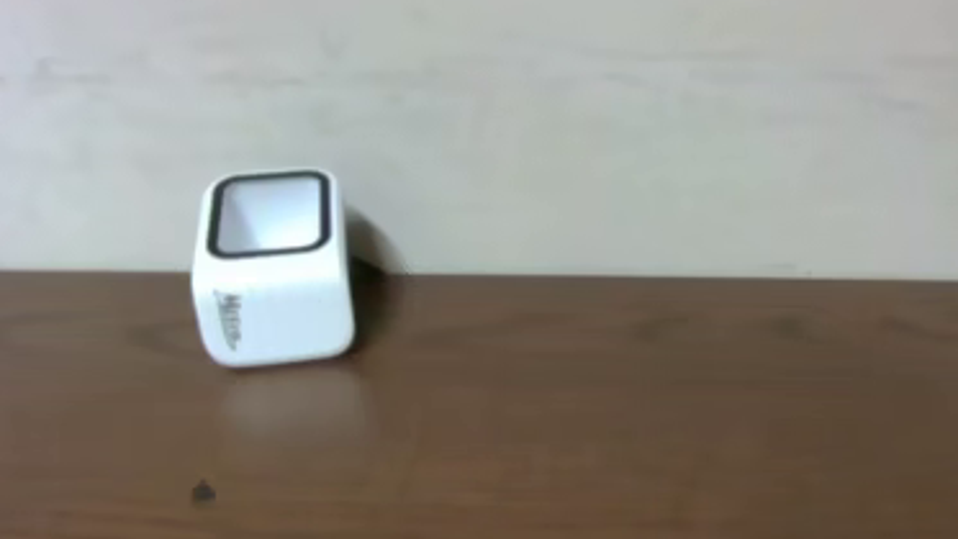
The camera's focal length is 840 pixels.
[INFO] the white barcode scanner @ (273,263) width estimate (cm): 8.6
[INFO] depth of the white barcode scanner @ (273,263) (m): 0.470
